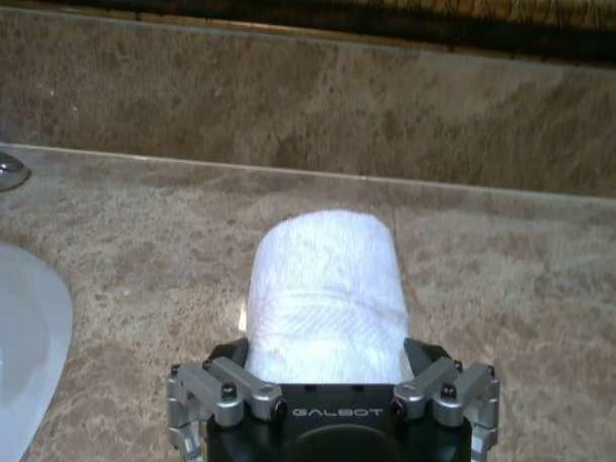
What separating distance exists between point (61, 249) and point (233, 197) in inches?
6.55

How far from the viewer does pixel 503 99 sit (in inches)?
14.64

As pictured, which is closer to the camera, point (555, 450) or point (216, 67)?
point (555, 450)

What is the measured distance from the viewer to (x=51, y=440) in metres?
0.20

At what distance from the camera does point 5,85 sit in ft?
1.27

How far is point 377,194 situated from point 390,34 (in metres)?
0.13

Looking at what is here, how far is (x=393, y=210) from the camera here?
0.38m

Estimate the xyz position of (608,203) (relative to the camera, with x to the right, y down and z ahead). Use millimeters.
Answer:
(384, -26, 414)

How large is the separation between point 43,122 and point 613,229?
2.265 feet

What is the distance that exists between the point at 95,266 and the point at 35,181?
0.16 metres

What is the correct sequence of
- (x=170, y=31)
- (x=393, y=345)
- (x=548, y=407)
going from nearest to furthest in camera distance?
(x=393, y=345), (x=548, y=407), (x=170, y=31)

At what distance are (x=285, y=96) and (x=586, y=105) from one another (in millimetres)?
345

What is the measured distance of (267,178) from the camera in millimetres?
407

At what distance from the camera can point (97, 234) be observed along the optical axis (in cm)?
32.2

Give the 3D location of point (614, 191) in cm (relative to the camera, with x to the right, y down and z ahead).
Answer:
(39.2, -3.7, 41.5)

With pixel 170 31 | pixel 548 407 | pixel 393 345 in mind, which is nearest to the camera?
pixel 393 345

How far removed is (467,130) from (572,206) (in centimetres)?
15.7

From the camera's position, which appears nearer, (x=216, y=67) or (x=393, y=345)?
(x=393, y=345)

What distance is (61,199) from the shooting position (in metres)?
0.35

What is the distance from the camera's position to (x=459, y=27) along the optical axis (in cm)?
34.6

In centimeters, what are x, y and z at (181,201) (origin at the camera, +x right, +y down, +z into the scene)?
(-14.1, -2.5, 36.6)

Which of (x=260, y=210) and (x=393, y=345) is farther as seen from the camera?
(x=260, y=210)

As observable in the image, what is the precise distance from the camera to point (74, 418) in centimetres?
20.6
